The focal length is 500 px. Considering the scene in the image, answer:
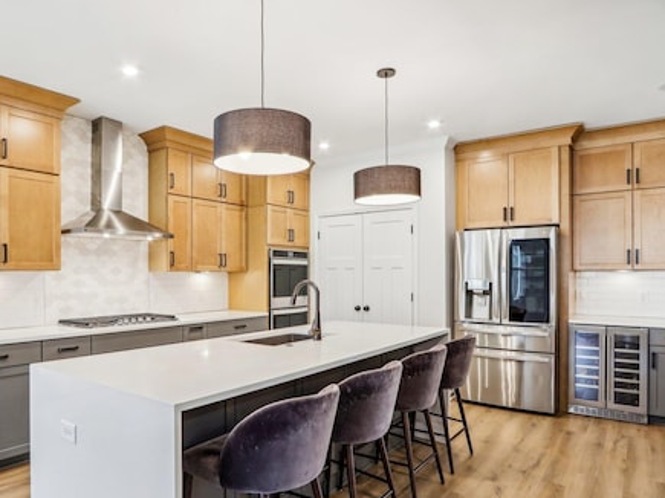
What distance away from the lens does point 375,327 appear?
375 cm

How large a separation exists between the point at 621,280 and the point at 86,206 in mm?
5041

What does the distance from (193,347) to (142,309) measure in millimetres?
2264

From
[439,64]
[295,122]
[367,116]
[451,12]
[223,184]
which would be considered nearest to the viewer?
[295,122]

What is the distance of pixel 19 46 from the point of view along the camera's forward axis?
2822mm

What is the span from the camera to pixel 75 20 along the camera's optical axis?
2595 millimetres

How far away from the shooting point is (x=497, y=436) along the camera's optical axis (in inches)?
158

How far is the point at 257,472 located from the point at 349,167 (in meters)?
4.47

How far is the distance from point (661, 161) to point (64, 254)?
5252 mm

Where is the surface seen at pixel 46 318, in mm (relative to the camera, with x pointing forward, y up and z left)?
(3848, -570, 2351)

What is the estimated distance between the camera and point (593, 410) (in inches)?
182

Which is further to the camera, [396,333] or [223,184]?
[223,184]

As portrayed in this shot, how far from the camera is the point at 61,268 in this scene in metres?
3.95

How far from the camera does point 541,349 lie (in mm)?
4653

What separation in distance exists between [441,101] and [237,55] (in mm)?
1726

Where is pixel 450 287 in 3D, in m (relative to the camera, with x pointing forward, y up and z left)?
(5.20, -0.41, -1.18)

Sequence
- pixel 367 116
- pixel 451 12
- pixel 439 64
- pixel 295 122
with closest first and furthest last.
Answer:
pixel 295 122 → pixel 451 12 → pixel 439 64 → pixel 367 116

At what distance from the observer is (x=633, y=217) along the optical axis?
4.80m

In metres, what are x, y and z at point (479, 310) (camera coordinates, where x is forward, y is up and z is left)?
(4.91, -0.60, -1.38)

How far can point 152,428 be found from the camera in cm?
155

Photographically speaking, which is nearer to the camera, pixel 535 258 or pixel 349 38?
pixel 349 38

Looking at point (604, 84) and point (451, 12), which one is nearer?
point (451, 12)

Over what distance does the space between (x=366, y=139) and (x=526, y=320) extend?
7.52ft
